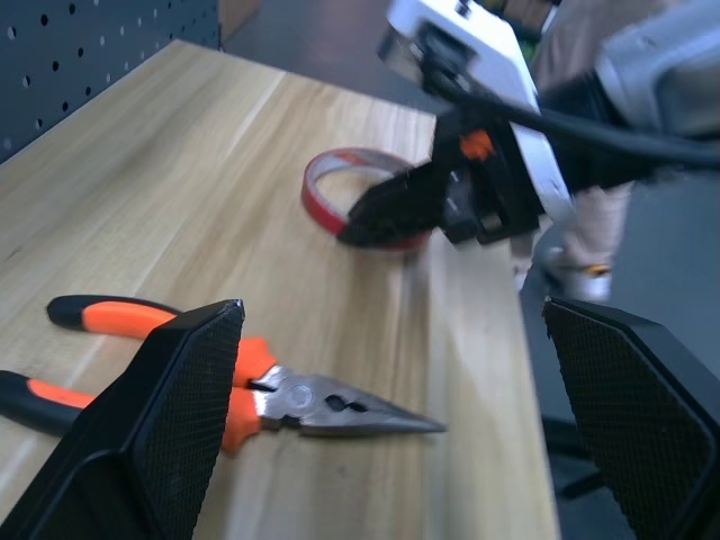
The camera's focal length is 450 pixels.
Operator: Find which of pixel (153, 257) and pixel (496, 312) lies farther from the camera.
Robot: Pixel (496, 312)
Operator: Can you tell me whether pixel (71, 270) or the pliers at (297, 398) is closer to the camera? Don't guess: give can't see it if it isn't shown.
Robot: The pliers at (297, 398)
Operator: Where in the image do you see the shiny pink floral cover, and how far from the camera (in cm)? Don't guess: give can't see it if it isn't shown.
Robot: can't see it
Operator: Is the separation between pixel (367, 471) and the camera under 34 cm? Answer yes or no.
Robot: Yes
